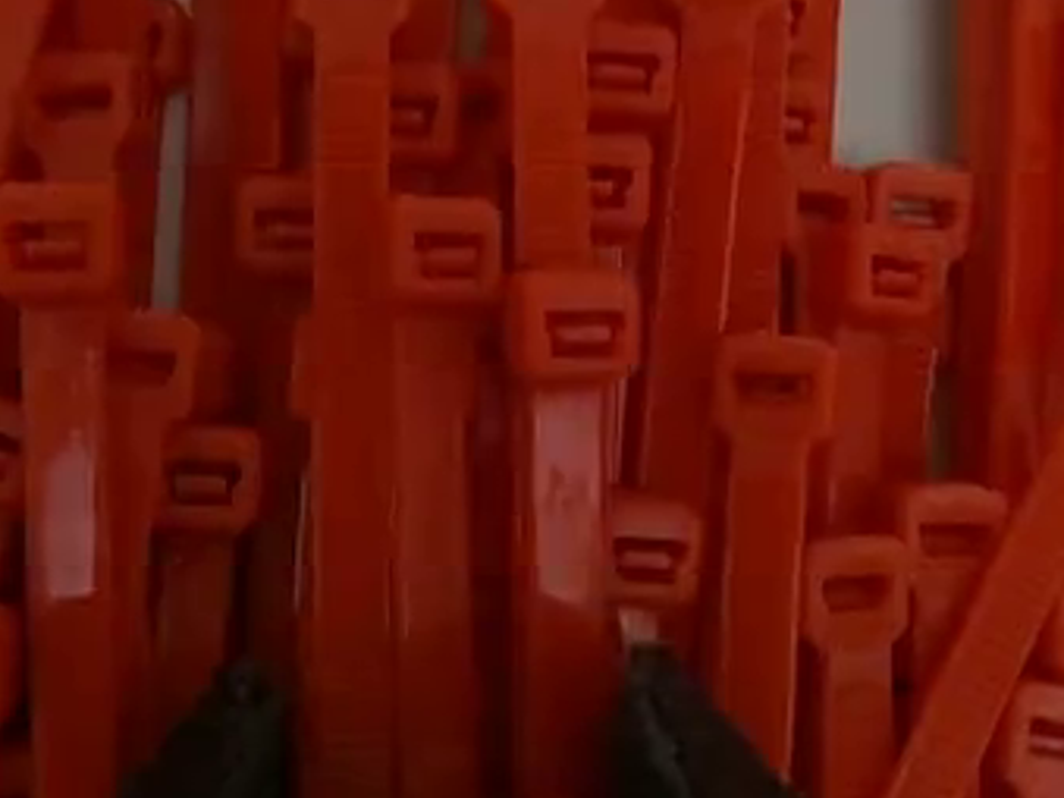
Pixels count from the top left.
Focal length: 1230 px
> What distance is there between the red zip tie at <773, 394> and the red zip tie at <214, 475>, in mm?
44mm
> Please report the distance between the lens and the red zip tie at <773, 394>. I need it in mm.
97mm
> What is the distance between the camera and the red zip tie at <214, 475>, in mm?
92mm
